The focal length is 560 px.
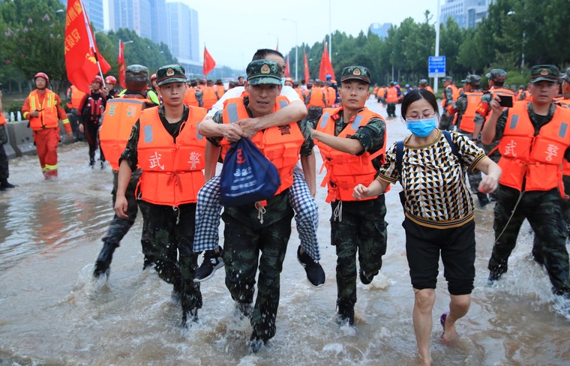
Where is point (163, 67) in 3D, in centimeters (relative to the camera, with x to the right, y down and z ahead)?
(-94, -90, 437)

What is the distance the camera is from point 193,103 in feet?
65.4

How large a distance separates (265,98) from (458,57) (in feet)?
198

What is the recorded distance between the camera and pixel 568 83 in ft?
18.0

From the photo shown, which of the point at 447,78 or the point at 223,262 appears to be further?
the point at 447,78

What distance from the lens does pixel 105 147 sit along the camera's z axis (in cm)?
569

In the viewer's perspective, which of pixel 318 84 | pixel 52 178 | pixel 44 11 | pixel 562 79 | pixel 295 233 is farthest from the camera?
pixel 44 11

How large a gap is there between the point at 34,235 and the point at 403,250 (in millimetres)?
4863

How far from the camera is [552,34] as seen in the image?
40.1 meters

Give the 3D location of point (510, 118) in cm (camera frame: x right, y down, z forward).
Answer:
(195, -56, 484)

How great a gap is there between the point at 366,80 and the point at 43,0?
7313 cm

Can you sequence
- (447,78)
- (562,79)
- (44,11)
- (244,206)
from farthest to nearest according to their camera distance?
(44,11) → (447,78) → (562,79) → (244,206)

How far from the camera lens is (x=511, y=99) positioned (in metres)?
4.57

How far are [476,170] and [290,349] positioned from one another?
1905 mm

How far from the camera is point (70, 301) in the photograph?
5260 mm

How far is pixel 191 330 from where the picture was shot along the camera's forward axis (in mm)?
4557

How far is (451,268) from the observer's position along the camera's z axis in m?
3.84

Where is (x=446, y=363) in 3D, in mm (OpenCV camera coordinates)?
(1165, 1300, 4034)

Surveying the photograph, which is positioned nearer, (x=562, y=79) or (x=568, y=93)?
(x=568, y=93)

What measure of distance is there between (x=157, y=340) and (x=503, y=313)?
2978 millimetres

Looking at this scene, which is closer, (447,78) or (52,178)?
(52,178)

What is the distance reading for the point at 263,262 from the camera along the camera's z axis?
397cm

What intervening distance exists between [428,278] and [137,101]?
3.37 metres
